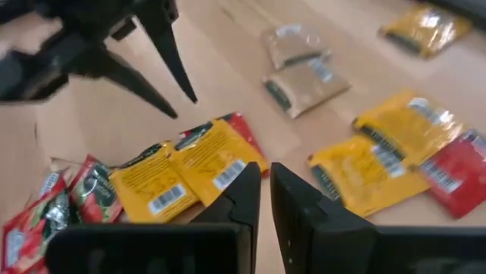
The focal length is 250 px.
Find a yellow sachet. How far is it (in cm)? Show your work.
Location: (156, 195)
Edges: (121, 202), (178, 174)
Apparent size = √((178 − 121)² + (202 − 174)²) = 64 px
Actual size ≈ 5.3 cm
Distance from the camera = focal length × actual size ÷ apparent size = 250 × 5.3 ÷ 64 = 20.7 cm
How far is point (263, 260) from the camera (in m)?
0.191
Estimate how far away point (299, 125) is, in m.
0.248
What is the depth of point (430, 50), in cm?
26.4
